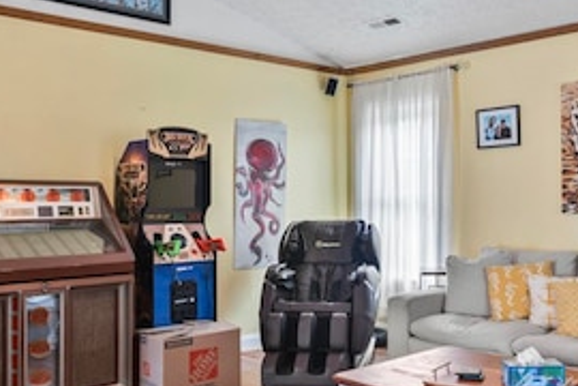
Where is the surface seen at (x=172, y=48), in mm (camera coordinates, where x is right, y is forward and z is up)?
(-825, 5204, 1054)

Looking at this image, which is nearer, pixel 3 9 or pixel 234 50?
pixel 3 9

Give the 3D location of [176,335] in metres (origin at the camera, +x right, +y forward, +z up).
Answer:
(-0.65, 4.16, -0.85)

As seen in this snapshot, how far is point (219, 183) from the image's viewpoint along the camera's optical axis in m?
5.43

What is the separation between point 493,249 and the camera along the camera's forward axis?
4.69 metres

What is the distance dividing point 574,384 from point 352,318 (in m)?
1.94

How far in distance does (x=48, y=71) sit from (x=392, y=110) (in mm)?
2644

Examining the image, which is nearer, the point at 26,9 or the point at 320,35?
the point at 26,9

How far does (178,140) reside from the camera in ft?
15.3

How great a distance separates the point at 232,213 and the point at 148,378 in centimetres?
166

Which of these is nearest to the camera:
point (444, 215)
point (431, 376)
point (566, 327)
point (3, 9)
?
point (431, 376)

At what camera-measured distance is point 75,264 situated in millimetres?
4061

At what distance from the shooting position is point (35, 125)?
458cm

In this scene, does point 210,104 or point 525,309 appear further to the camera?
point 210,104

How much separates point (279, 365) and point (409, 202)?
1885 millimetres

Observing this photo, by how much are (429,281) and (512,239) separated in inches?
34.8

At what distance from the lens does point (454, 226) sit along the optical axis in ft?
17.3

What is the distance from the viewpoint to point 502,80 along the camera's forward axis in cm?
497

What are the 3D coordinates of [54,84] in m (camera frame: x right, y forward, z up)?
(-1.48, 4.67, 0.69)

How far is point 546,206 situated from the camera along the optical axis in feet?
15.2

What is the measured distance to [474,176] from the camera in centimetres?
516

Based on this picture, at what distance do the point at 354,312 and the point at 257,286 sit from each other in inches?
58.3

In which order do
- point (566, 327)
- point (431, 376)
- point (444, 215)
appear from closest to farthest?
point (431, 376) → point (566, 327) → point (444, 215)
